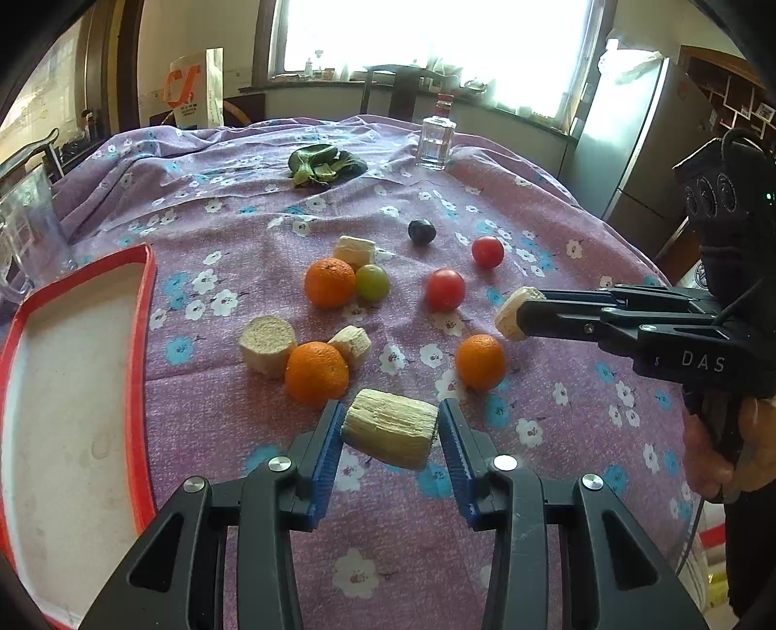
Would the green fruit @ (373,285) lead if the green fruit @ (373,285) and the orange @ (316,370) got reeled in toward the camera together? Answer: No
If the orange @ (316,370) were moved to exactly where the green fruit @ (373,285) is, would it look bigger in the photo? Answer: No
